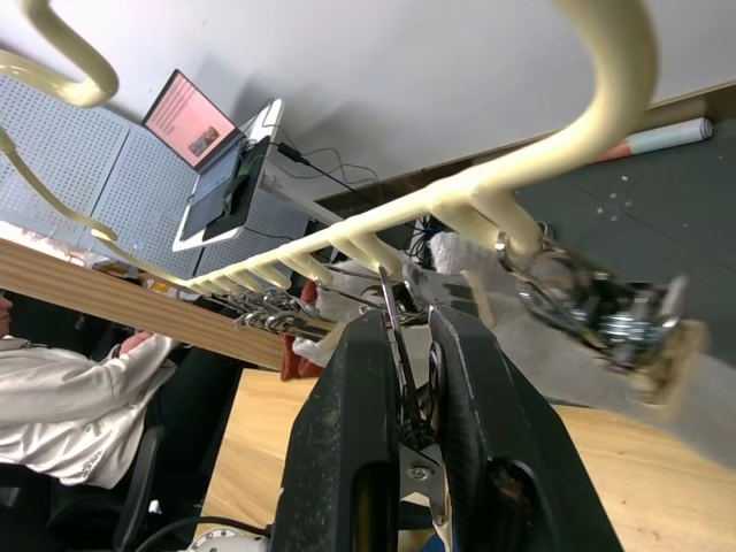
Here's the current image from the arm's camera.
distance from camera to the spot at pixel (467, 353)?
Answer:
75 mm
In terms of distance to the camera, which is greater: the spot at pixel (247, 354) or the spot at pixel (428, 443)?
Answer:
the spot at pixel (247, 354)
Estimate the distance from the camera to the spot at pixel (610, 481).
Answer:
323 mm
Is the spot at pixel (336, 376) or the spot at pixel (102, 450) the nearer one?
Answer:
the spot at pixel (336, 376)
